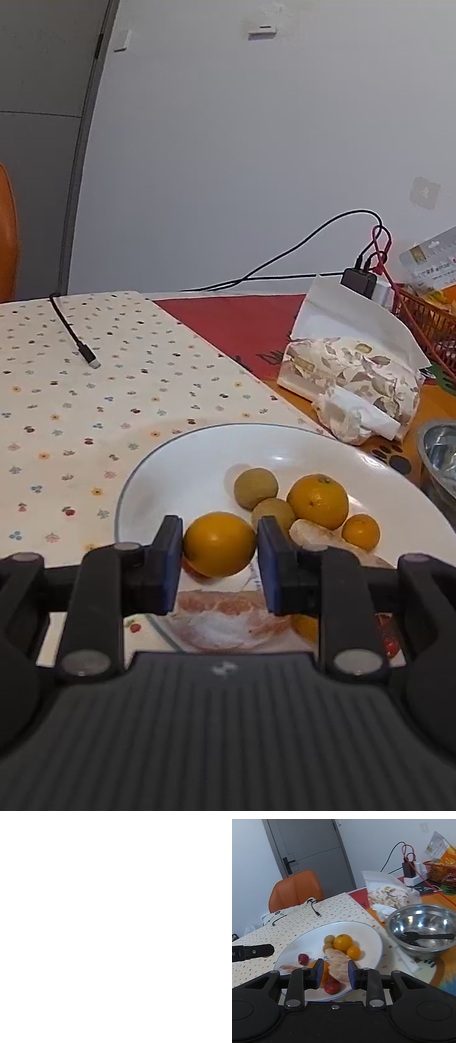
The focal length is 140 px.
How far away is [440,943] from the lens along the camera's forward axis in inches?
8.72

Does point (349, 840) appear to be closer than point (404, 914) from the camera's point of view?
No

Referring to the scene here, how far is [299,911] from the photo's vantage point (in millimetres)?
631

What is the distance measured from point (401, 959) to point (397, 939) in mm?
40

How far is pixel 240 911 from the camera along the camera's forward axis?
1548 mm

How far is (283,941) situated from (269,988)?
0.378 m

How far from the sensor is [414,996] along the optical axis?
59 millimetres

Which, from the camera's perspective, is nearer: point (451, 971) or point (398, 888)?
point (451, 971)

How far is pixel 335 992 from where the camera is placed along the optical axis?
19.2 centimetres

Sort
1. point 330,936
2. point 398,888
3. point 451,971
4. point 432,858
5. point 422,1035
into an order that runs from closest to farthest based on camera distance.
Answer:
point 422,1035 → point 451,971 → point 330,936 → point 398,888 → point 432,858

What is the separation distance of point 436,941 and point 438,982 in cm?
9.2

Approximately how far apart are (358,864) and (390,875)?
134.2cm

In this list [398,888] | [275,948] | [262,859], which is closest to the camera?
[398,888]

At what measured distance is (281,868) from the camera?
1.518m

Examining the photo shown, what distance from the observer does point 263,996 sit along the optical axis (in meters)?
0.055

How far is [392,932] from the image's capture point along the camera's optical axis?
24.0 centimetres

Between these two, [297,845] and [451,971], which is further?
[297,845]

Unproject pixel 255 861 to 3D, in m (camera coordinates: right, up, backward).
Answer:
(-1.101, 0.870, -1.372)

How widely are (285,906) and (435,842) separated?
3.511 feet

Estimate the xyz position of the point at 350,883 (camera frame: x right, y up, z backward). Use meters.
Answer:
(0.089, 0.657, -1.874)

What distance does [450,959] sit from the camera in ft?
0.620

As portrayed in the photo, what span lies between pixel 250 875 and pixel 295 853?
65.2cm

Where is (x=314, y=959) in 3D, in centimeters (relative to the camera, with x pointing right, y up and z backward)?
(-6.0, -6.0, -28.7)
